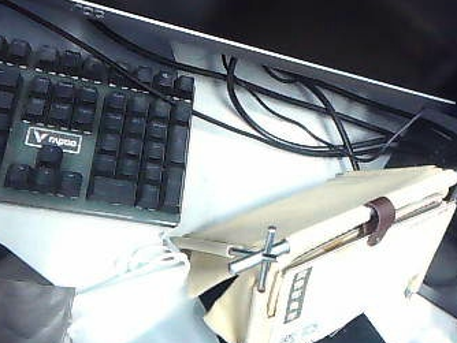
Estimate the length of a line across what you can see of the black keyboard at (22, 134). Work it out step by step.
Real size ≈ 13.5 cm
Edge pixels: (9, 202), (40, 46)
Apparent size = √((40 − 9)² + (202 − 46)²) = 159 px
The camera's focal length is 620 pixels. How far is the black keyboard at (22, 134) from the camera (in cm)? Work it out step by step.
Distance from the camera = focal length × real size / apparent size = 620 × 13.5 / 159 = 52.6 cm
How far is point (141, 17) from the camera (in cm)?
46.0
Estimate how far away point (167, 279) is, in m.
0.513
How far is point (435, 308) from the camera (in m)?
0.592
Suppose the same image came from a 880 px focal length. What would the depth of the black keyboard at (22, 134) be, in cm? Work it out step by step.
Distance from the camera = focal length × real size / apparent size = 880 × 13.5 / 159 = 74.7 cm
